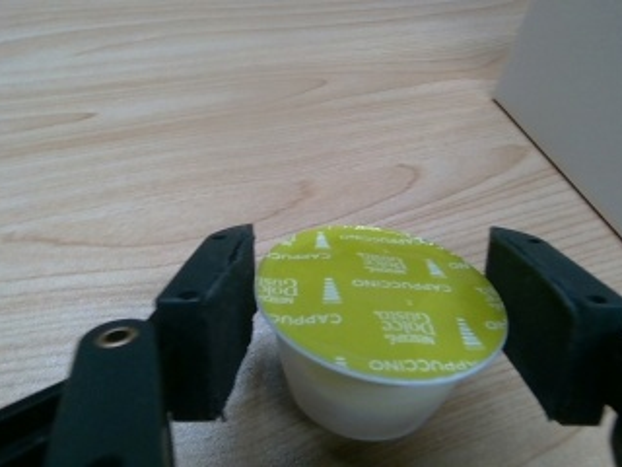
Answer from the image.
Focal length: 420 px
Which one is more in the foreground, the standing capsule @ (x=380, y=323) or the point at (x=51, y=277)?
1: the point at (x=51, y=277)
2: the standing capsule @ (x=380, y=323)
2
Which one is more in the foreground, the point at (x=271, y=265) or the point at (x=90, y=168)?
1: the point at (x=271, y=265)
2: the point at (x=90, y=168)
1
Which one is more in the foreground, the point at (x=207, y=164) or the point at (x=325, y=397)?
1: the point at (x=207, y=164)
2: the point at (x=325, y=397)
2
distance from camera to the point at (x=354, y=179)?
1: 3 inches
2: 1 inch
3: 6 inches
3
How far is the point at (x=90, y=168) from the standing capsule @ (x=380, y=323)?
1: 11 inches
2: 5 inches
2
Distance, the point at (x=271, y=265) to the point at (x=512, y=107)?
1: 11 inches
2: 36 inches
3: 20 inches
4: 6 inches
4
